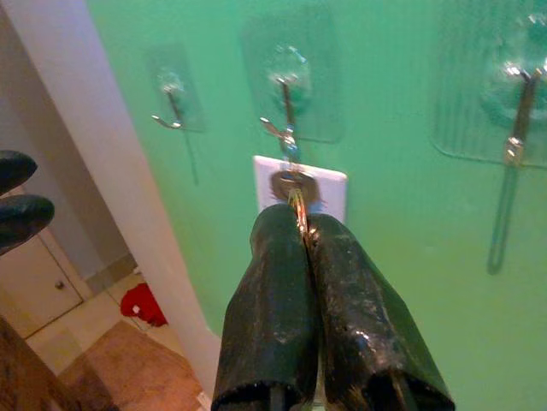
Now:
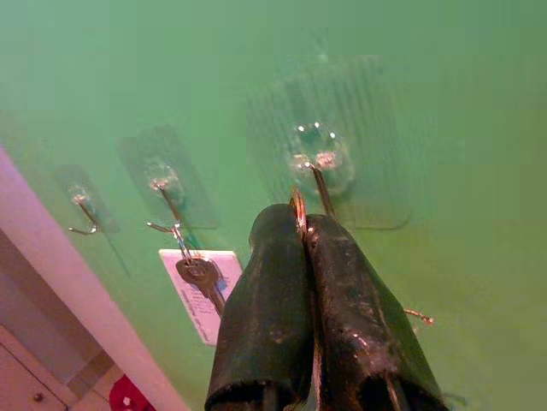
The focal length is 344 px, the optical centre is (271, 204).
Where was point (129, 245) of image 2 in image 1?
[211, 148]
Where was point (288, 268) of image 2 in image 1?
on the gripper
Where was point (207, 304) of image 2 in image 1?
hidden
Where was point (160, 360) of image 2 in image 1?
[196, 277]
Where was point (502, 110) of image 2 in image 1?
out of view
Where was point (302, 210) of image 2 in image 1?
on the gripper
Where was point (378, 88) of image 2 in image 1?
out of view
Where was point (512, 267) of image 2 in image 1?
out of view
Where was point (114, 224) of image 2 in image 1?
[200, 122]
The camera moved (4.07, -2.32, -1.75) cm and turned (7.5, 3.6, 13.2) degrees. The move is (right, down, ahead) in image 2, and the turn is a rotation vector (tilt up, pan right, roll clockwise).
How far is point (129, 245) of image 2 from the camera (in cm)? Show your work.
Same point in image 1: (211, 148)
Lens distortion: small
Without the rotation = (211, 148) rotated by (-7.5, -3.6, -13.2) degrees = (183, 210)
Shift in x = 183 - 129 = 54 px
Pixels from centre = 183 - 271 = -88 px
Depth = (focal length * move right - pixels from centre * move ahead) / shift = (344 * 4.07 - (-88) * (-1.75)) / 54 = (1400.08 - 154) / 54 = 1246.08 / 54 = 23.1 cm
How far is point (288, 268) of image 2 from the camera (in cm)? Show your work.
Same point in image 1: it moves with the camera, so can't triangulate
Estimated depth: about 6.8 cm
